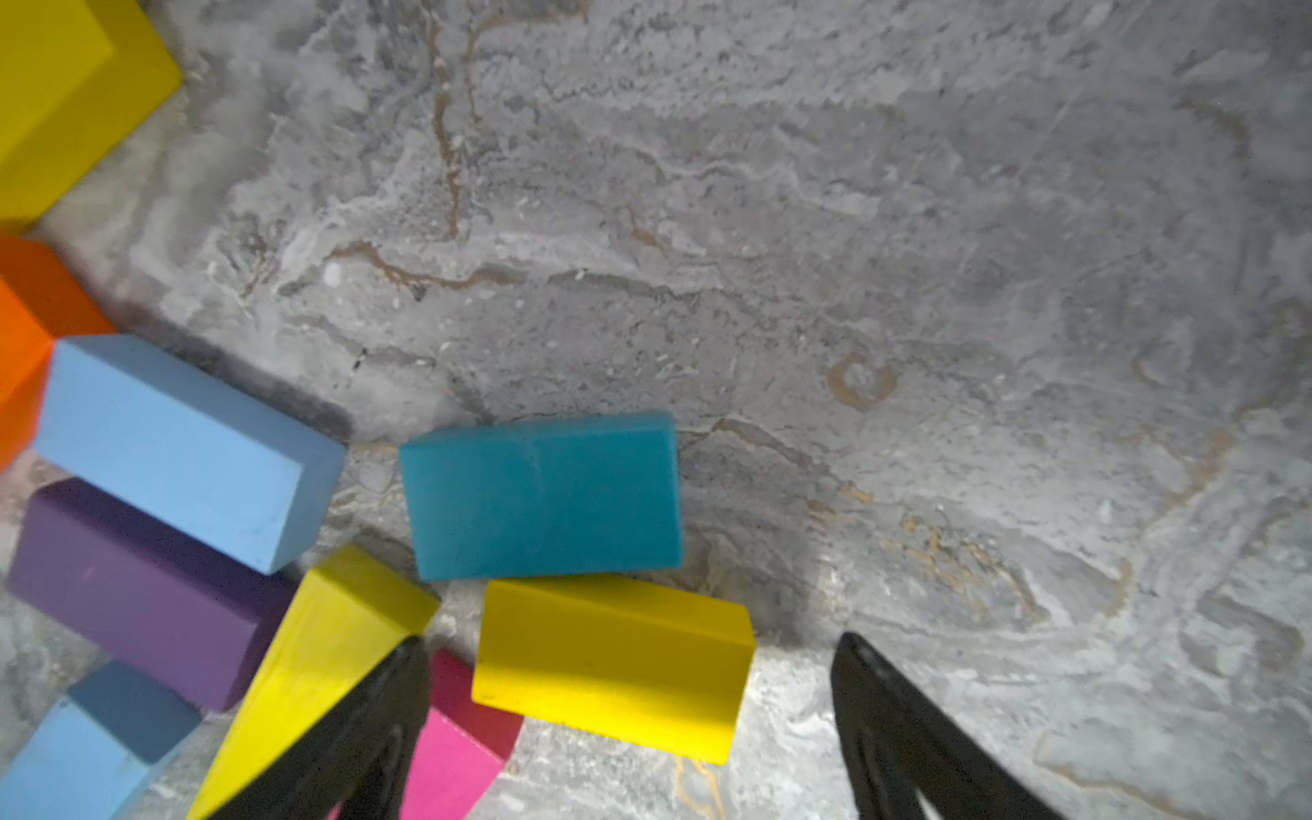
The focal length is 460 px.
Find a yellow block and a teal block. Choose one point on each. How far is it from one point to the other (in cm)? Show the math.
Yellow block: pixel (615, 658), depth: about 10.1 cm
Teal block: pixel (544, 498), depth: about 9.9 cm
Difference in the image plane: about 3.7 cm
Depth difference = 10.1 - 9.9 = 0.2 cm
Distance = sqrt(difference in the image plane^2 + depth difference^2) = sqrt(3.7^2 + 0.2^2) = 3.7 cm
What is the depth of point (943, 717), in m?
0.070
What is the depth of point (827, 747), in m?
0.118
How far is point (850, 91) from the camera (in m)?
0.097
